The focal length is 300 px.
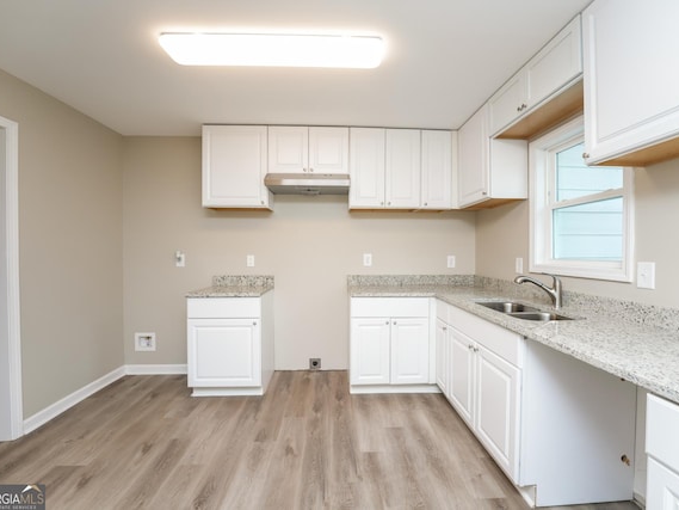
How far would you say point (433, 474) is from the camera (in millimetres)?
1633

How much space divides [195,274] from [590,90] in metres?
3.24

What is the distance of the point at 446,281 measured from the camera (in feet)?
10.1

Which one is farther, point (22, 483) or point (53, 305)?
point (53, 305)

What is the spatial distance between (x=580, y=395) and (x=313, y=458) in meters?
1.45

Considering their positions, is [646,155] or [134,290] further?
[134,290]

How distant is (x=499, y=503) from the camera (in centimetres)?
144

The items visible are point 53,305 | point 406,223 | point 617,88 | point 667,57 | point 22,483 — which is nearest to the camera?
point 667,57

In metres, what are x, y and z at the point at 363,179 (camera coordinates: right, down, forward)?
(0.22, -0.68, 2.72)

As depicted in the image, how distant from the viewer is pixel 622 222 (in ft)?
4.96

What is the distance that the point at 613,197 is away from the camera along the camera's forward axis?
1581mm

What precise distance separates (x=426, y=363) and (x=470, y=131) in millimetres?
1978

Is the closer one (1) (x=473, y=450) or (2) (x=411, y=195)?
(1) (x=473, y=450)

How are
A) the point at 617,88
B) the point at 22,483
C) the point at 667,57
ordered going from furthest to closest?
the point at 22,483, the point at 617,88, the point at 667,57

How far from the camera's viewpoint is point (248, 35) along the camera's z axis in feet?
5.27

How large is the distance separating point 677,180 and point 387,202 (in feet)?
5.95

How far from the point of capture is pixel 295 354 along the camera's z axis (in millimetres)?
3088

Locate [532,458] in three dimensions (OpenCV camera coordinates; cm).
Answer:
(92, 96, 140)

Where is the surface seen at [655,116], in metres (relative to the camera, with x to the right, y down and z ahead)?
(1.12, -0.49, 1.03)

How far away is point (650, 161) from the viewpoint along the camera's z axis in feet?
4.33

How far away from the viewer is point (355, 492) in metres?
1.53

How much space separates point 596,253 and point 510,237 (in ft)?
2.41

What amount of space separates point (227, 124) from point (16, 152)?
138 centimetres
